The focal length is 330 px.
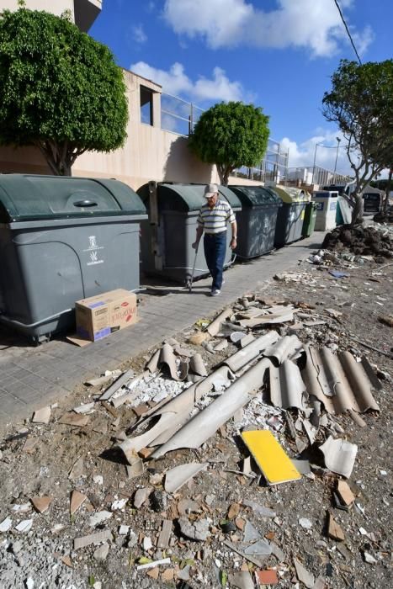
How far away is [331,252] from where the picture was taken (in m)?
9.63

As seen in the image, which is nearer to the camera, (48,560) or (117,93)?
(48,560)

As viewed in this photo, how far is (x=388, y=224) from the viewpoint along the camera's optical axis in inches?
749

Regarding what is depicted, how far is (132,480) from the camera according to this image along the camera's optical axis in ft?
6.90

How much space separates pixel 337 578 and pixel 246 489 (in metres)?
0.61

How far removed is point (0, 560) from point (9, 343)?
8.57ft

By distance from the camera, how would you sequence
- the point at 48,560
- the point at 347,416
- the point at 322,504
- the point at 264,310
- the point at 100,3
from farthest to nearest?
the point at 100,3, the point at 264,310, the point at 347,416, the point at 322,504, the point at 48,560

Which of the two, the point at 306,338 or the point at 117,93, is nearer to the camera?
the point at 306,338

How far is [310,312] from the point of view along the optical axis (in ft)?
16.3

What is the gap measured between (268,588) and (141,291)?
4.77 meters

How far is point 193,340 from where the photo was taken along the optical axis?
3926mm

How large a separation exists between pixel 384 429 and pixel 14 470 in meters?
2.75

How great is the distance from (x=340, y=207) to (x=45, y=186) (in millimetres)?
16444

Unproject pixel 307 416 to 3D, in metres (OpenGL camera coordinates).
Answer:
(0.92, -1.02, -2.74)

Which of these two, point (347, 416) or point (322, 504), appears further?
point (347, 416)

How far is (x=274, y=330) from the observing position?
4152 millimetres

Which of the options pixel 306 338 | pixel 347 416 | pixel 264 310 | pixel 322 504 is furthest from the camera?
pixel 264 310

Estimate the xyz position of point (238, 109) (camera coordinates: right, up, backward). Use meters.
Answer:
(1.99, 8.75, -15.61)

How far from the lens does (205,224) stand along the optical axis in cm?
537

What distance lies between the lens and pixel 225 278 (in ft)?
22.6

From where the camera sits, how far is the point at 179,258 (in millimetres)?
5973

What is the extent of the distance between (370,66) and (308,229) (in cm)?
534

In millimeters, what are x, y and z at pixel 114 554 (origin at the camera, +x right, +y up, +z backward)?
(-421, -1325, -1681)
